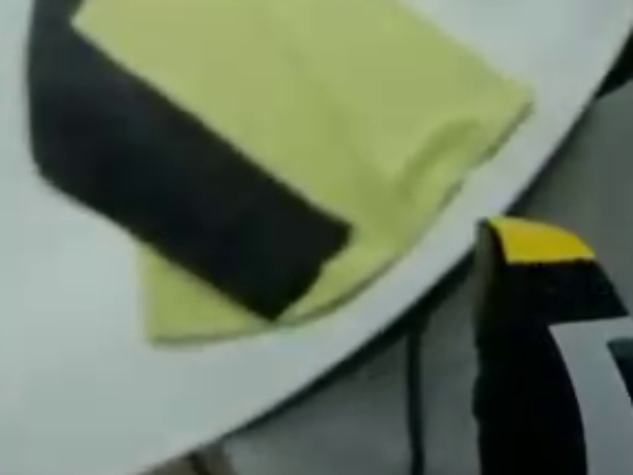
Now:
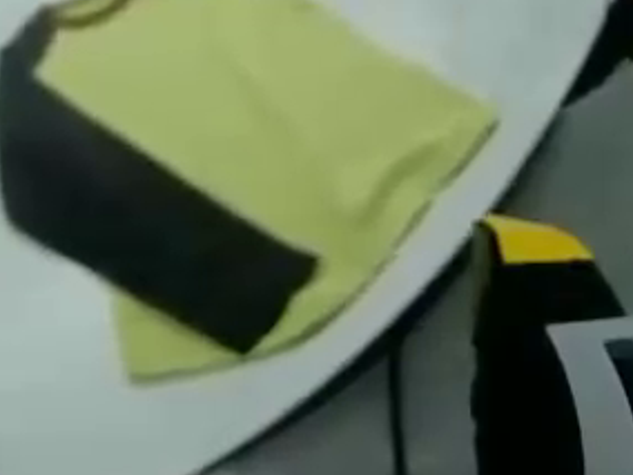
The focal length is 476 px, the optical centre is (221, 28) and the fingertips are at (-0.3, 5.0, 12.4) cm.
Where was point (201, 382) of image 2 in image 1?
[225, 347]
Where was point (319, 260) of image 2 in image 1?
[353, 228]
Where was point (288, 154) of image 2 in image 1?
[326, 119]
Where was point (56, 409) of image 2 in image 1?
[74, 370]
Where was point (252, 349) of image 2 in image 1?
[280, 315]
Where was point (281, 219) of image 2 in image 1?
[317, 184]
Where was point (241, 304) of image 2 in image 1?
[271, 270]
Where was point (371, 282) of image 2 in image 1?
[403, 254]
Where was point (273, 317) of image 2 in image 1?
[303, 284]
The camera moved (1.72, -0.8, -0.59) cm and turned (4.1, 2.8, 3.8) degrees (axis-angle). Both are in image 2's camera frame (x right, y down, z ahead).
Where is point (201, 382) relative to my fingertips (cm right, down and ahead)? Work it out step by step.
Match in image 1: (225, 347)
Lens distortion: too large to triangulate
Depth: about 24.3 cm
Right of the camera: about -1.3 cm
Down from the camera: about 22.7 cm
Offset = (right, down, depth) - fingertips = (-1.3, 22.7, 24.3) - (-0.3, 5.0, 12.4) = (-1.0, 17.7, 11.9) cm
Would the fingertips close on that exact spot? no
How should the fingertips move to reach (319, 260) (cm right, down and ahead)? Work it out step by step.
Match in image 1: (353, 228)
Lens distortion: too large to triangulate
Depth: about 30.0 cm
Right of the camera: about 6.9 cm
Down from the camera: about 16.3 cm
Offset = (right, down, depth) - fingertips = (6.9, 16.3, 30.0) - (-0.3, 5.0, 12.4) = (7.2, 11.3, 17.6) cm
Would the fingertips close on that exact spot? no
